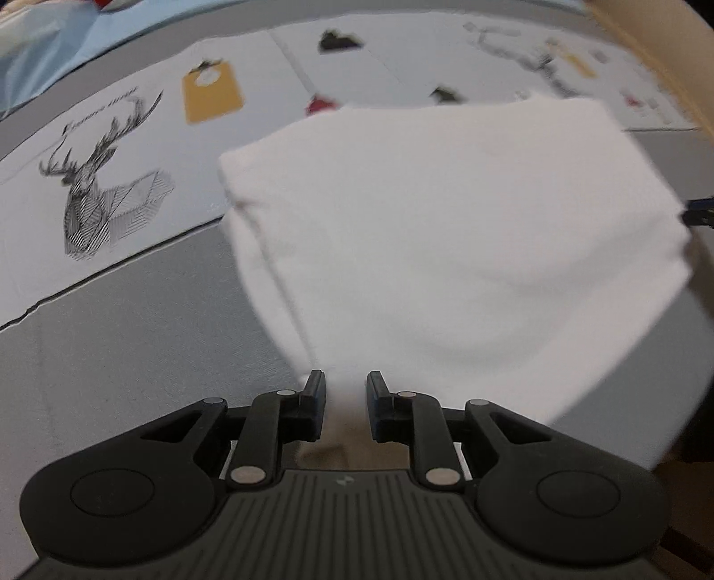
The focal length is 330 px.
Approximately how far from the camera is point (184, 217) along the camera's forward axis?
237 mm

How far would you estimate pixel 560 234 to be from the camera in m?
0.233

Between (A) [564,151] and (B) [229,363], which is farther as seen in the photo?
(A) [564,151]

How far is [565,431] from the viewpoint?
188mm

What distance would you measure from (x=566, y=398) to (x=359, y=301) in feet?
0.549

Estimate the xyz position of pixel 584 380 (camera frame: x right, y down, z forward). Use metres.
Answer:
(0.179, 0.062, 0.200)

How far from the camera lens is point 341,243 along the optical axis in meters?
0.204

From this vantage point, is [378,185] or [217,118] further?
[217,118]

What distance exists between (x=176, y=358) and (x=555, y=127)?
1.382 feet

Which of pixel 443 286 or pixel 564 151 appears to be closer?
pixel 443 286

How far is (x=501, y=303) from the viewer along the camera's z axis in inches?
8.24

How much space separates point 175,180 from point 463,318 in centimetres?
25.6

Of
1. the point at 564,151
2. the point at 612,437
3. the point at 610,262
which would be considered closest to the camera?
the point at 612,437

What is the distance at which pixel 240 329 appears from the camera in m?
0.211

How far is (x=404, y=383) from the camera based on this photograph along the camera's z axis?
0.188 m

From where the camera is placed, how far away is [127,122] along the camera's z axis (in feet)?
0.899

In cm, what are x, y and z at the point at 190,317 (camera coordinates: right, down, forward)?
(-10.9, 1.3, 21.1)

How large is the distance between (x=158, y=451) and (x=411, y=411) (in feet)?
0.241

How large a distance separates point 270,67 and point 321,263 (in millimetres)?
279

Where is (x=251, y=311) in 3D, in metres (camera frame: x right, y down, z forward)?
(-0.064, 0.008, 0.215)

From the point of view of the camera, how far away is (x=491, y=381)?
0.197 metres

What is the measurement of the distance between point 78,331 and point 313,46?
405mm

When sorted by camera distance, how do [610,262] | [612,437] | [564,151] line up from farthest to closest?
[564,151], [610,262], [612,437]
